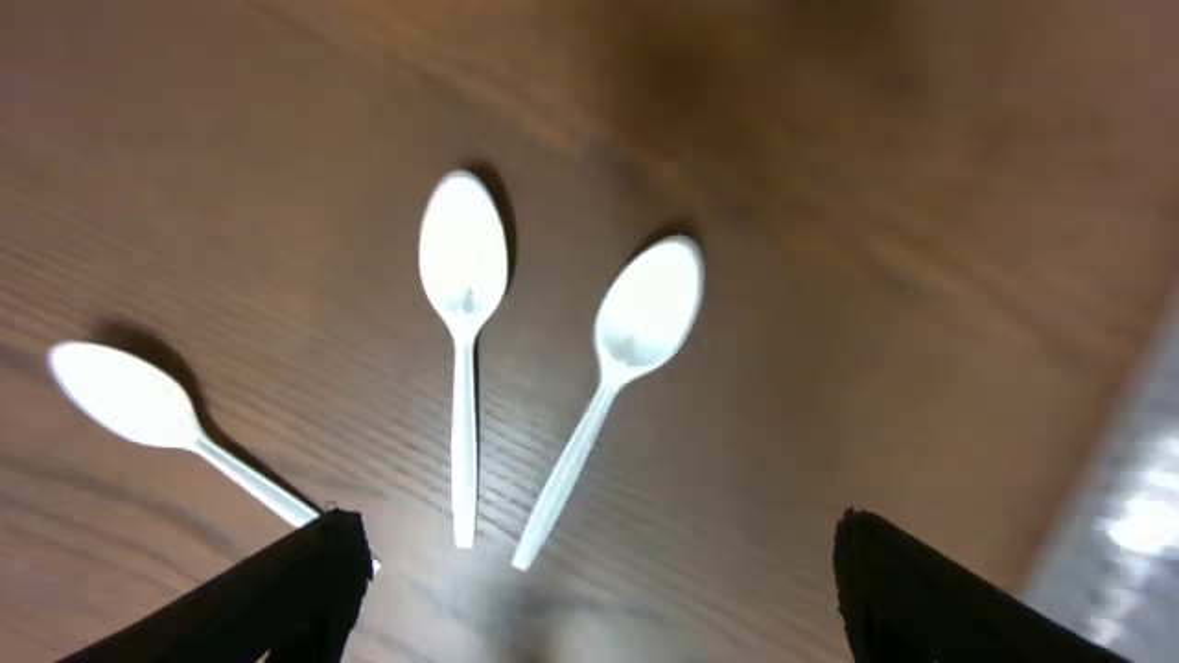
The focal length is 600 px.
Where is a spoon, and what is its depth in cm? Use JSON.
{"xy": [649, 310], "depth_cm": 25.3}
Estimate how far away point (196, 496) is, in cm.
28.4
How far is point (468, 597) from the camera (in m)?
0.287
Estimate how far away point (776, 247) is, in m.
0.257
